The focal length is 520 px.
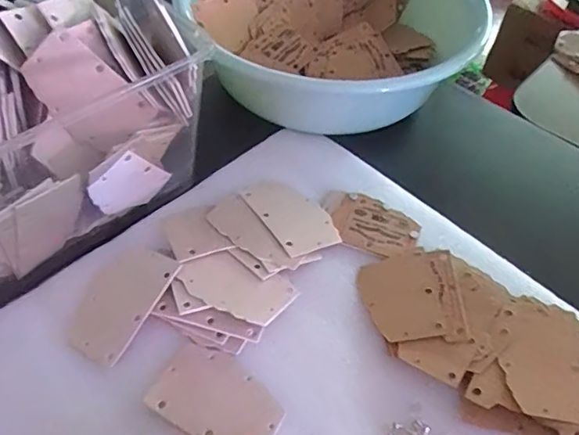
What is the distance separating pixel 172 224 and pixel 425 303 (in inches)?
8.07

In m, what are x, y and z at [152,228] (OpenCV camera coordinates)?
(-0.112, 0.009, 0.421)

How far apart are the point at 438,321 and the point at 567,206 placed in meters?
0.272

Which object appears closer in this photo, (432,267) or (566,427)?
(566,427)

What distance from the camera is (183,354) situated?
359 millimetres

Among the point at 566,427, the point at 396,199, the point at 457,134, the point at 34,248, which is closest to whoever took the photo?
the point at 566,427

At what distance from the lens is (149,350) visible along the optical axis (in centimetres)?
35.9

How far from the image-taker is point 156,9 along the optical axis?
35.5 cm

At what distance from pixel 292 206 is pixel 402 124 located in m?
0.165

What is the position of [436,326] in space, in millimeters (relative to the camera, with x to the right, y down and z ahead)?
(104, 77, 364)

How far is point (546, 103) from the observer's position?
65.7 centimetres

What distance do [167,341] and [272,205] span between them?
140 mm

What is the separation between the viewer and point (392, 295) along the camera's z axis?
1.271 feet

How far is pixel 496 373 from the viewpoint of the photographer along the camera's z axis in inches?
13.38

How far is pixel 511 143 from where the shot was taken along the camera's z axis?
0.534 meters

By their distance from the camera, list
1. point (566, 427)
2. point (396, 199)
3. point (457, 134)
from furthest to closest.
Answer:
point (457, 134) > point (396, 199) > point (566, 427)

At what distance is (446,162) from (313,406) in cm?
31.2

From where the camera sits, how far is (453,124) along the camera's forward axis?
526 millimetres

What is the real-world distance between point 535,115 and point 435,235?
32.0 cm

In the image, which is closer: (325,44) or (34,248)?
(34,248)

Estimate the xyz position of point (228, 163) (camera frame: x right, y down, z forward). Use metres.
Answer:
(-0.056, -0.049, 0.474)

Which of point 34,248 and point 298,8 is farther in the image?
point 298,8

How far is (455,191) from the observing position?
0.556 metres
